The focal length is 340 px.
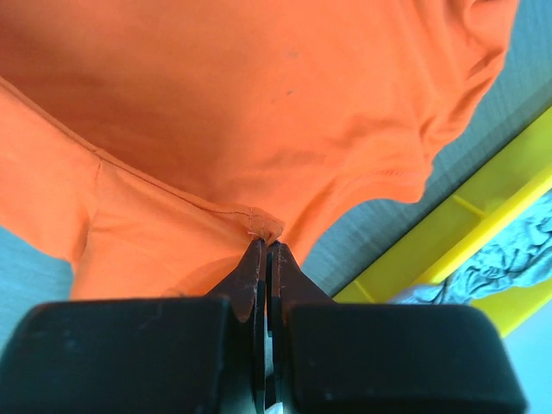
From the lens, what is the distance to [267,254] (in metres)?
0.12

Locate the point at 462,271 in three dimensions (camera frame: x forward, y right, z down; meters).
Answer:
(0.374, 0.207, 0.072)

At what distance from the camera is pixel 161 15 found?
0.17m

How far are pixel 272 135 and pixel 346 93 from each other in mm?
58

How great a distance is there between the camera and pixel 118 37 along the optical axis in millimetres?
163

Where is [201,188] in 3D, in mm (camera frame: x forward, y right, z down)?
(222, -50, -12)

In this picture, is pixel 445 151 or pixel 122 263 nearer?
pixel 122 263

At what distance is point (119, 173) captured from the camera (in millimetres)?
137

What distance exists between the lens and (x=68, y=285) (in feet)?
0.73

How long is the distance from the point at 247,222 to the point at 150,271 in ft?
0.19

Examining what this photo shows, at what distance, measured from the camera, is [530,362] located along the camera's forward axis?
16.62 inches

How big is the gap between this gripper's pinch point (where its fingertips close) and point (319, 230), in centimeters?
12.3

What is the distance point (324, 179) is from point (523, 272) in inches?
11.24

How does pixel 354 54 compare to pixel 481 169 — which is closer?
pixel 354 54

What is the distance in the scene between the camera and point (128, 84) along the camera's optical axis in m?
0.17

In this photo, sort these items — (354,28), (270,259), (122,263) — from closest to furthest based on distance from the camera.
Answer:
(270,259) < (122,263) < (354,28)

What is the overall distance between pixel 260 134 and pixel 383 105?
92mm

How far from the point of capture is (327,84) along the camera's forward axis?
8.55 inches

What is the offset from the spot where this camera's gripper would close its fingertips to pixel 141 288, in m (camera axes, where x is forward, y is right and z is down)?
(0.021, -0.066, 0.023)

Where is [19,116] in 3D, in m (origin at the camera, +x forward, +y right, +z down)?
(0.122, -0.094, -0.033)

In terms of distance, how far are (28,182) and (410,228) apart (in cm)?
31.0

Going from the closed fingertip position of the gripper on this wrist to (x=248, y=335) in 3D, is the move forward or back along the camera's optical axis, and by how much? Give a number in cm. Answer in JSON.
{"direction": "back", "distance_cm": 10.3}

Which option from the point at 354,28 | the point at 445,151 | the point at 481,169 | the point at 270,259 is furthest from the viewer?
the point at 481,169

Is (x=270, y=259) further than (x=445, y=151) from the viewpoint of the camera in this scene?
No

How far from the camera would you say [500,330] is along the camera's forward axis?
0.43 metres

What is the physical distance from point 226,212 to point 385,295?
0.711ft

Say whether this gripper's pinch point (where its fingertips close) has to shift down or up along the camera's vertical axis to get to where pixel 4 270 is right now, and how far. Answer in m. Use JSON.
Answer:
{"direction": "down", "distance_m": 0.020}
